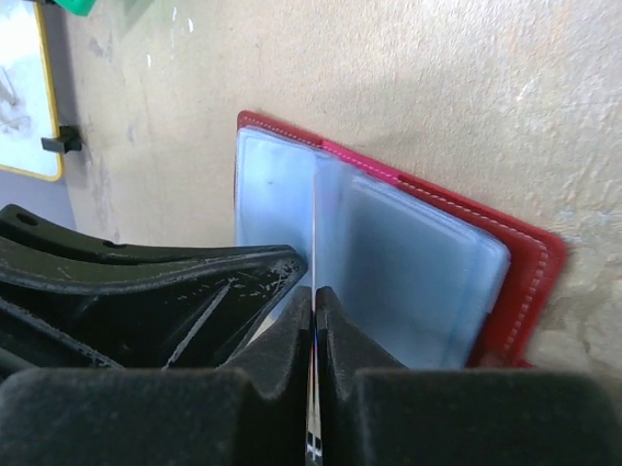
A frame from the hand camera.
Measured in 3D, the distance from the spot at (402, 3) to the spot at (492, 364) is 11.9 cm.
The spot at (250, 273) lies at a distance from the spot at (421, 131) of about 8.9 cm.
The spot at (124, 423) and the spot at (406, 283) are 13.0 cm apart.
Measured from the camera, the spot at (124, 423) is 3.2 cm away.
